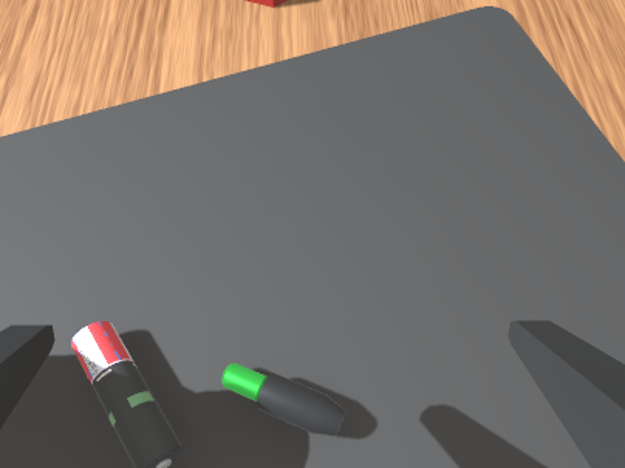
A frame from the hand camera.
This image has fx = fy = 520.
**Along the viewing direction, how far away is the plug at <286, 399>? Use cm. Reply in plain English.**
Looks like 15.1 centimetres.

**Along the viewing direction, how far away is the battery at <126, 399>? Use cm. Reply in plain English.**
Looks like 15.1 centimetres.

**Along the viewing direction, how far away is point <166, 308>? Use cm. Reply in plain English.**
Looks like 18.1 centimetres.

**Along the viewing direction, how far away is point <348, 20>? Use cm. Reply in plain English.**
Looks like 25.2 centimetres.

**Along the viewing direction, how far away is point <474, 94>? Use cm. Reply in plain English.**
Looks like 22.3 centimetres.

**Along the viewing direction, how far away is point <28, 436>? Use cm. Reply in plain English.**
Looks like 16.1 centimetres.

